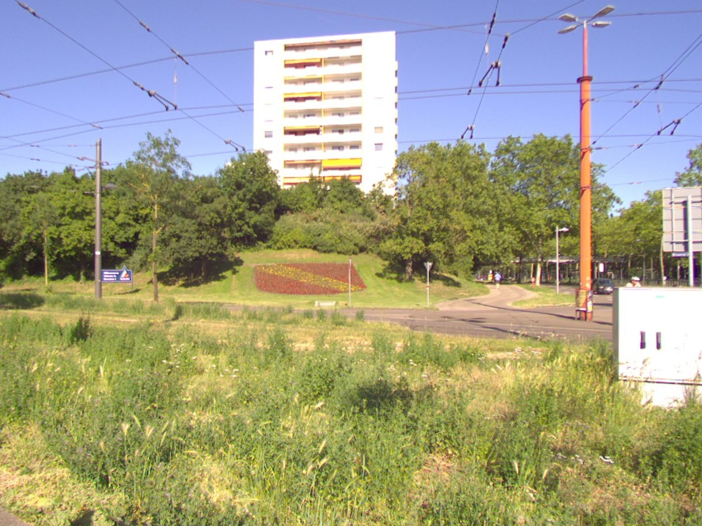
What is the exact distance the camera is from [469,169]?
7710cm

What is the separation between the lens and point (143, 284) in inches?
1925

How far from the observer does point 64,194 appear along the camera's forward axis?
5126 centimetres

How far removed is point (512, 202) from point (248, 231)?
39822 millimetres

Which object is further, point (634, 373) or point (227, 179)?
point (227, 179)

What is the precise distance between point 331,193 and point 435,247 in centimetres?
2121

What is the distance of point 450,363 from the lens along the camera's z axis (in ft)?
28.3

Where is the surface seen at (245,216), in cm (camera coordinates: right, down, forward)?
(-985, -425, 5126)

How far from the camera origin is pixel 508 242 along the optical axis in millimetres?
71417

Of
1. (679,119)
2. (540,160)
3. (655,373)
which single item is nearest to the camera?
(655,373)

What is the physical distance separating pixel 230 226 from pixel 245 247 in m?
7.76

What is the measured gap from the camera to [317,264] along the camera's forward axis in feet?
167

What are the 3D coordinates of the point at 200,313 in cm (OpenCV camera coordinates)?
(-534, 174, 1929)

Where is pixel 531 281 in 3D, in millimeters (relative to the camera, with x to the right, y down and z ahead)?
(19706, 2028, 64767)

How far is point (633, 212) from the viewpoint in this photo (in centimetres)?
7078

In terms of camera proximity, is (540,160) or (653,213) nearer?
(653,213)

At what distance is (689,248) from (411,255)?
21.7m

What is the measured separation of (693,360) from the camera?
6.90m

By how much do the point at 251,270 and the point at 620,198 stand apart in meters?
49.8

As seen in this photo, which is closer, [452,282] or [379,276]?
[379,276]

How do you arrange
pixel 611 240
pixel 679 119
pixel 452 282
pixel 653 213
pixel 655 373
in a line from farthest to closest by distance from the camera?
1. pixel 611 240
2. pixel 653 213
3. pixel 452 282
4. pixel 679 119
5. pixel 655 373

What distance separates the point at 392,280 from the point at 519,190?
3473cm

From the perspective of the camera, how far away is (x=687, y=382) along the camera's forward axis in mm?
6881
